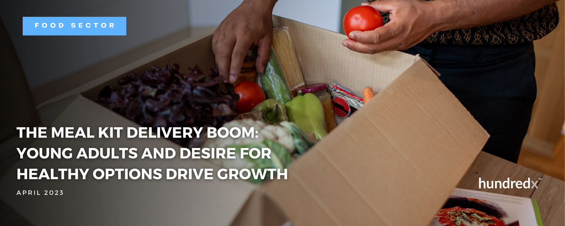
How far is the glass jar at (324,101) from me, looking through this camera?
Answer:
92.7 centimetres
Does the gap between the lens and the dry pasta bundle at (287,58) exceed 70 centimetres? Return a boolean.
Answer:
true
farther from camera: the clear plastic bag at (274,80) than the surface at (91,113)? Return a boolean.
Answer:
true
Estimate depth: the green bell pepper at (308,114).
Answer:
85.9 centimetres
